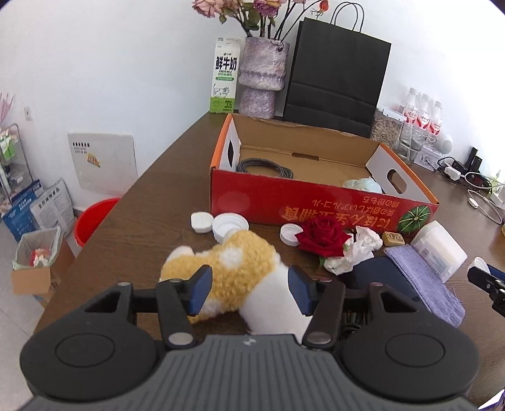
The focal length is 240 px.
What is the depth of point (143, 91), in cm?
72.6
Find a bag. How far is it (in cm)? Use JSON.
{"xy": [339, 64], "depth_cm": 51.5}
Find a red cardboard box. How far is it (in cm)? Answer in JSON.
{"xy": [323, 159], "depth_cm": 47.7}
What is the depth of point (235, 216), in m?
0.28
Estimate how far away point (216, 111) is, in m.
0.66
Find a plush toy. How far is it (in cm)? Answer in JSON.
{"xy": [249, 274], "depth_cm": 17.3}
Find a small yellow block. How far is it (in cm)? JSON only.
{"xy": [391, 239], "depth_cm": 28.6}
